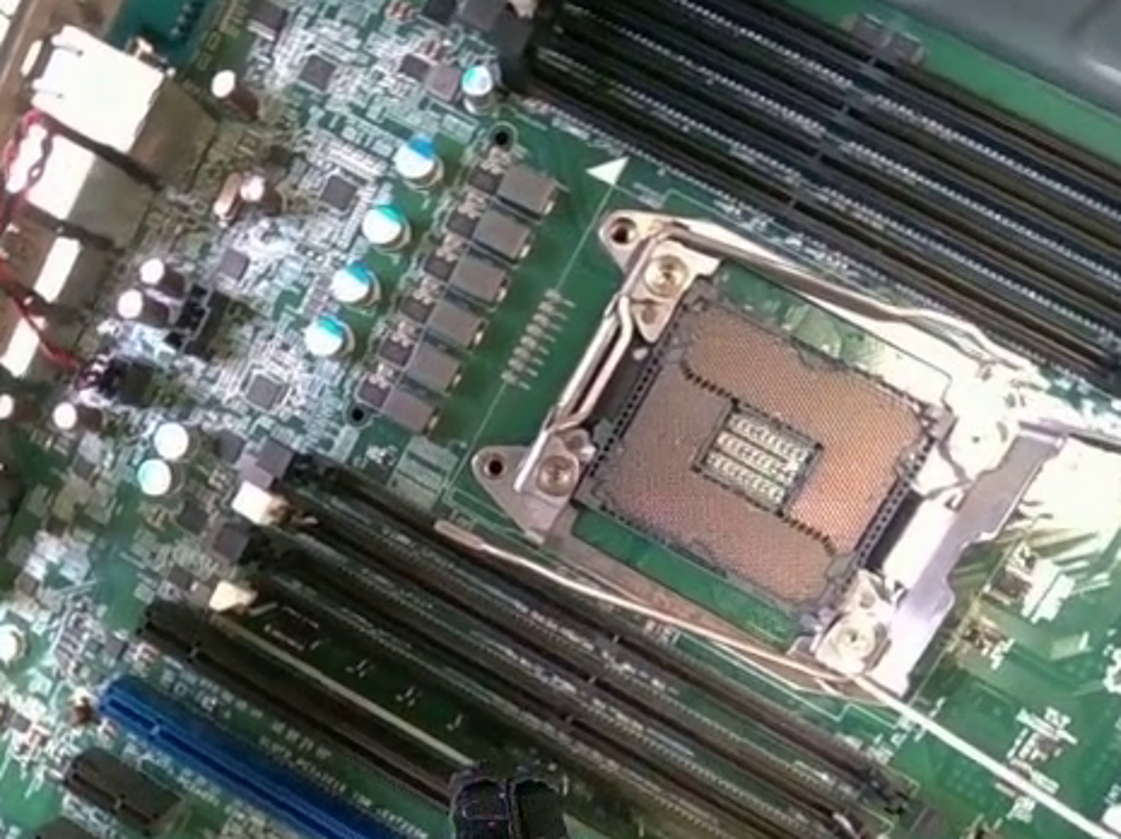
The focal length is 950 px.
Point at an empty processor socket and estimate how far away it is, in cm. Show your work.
Position in the image: (765, 468)
Edge pixels: (624, 388), (889, 522)
Apparent size = √((889 − 624)² + (522 − 388)²) = 297 px
Real size ≈ 6.0 cm
Depth = focal length × real size ÷ apparent size = 950 × 6.0 ÷ 297 = 19.2 cm
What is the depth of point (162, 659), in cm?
22.3
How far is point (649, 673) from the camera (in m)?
0.204
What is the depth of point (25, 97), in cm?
18.5
